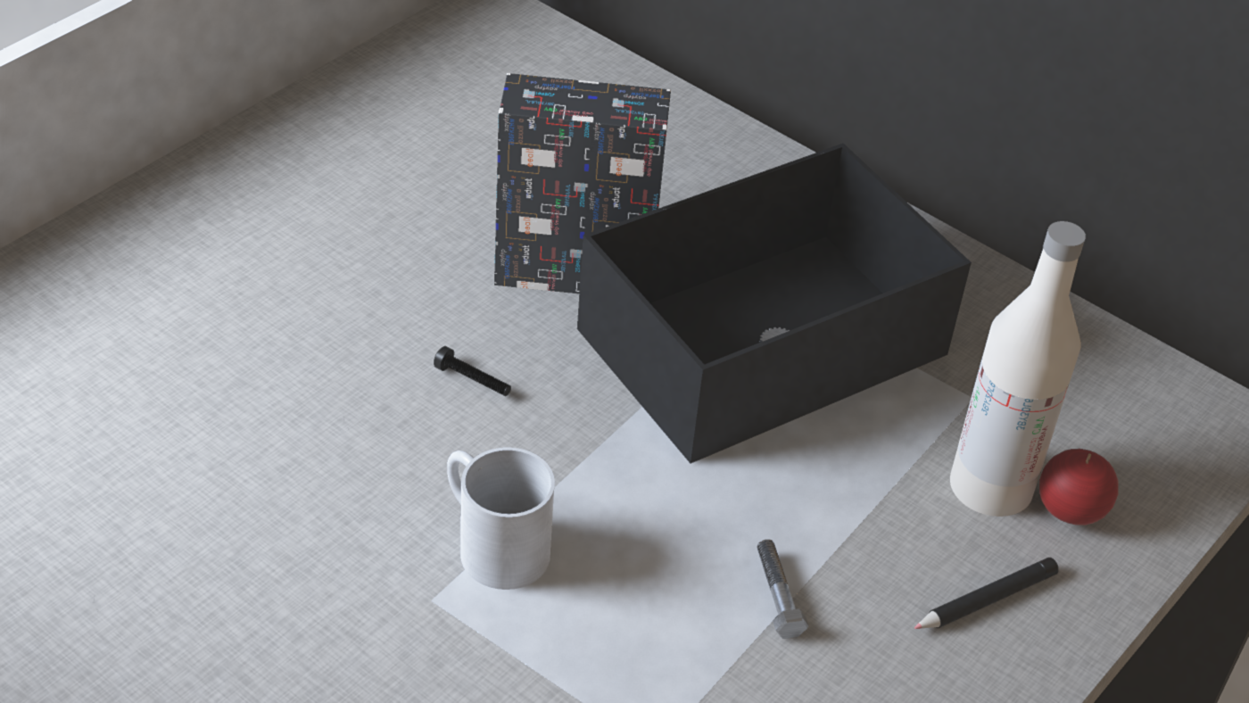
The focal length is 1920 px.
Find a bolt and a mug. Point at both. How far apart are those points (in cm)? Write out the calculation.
Bolt: at (468, 371), depth ≈ 178.0 cm
Mug: at (498, 536), depth ≈ 157.1 cm
Difference in the image plane ≈ 13.9 cm
Depth difference = 178.0 - 157.1 = 20.9 cm
Distance = √(difference in the image plane² + depth difference²) = √(13.9² + 20.9²) = 25.1 cm
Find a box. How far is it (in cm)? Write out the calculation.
Location: (571, 171)
Edge pixels: (497, 178), (660, 195)
Apparent span = √((660 - 497)² + (195 - 178)²) = 164 px
Physical span ≈ 15.3 cm
Depth = focal length · physical span / apparent span = 1920 · 15.3 / 164 = 179.1 cm
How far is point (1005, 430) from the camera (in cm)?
164.1
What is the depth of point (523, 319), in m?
1.86
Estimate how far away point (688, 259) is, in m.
1.87
